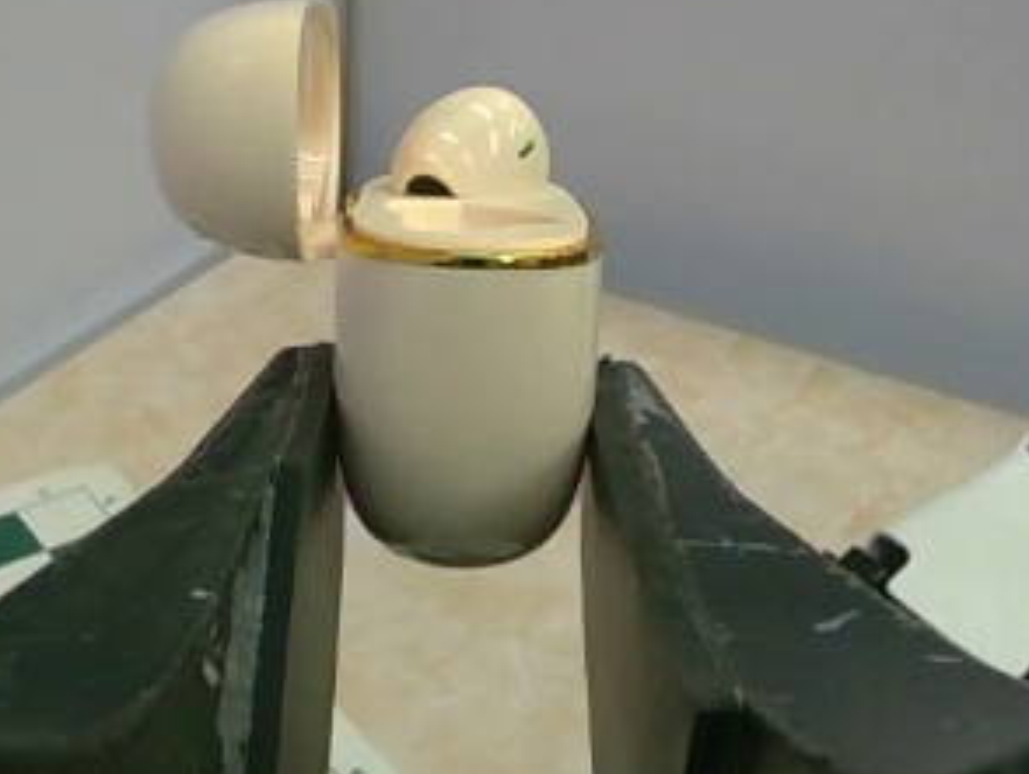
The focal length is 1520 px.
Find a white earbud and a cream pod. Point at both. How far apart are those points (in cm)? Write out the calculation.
White earbud: pixel (477, 152), depth ≈ 12.4 cm
Cream pod: pixel (467, 246), depth ≈ 11.8 cm
Difference in the image plane ≈ 0.8 cm
Depth difference = 12.4 - 11.8 = 0.6 cm
Distance = sqrt(difference in the image plane^2 + depth difference^2) = sqrt(0.8^2 + 0.6^2) = 1.0 cm
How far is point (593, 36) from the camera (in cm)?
101.4
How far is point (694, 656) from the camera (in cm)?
7.8
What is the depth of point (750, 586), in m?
0.089
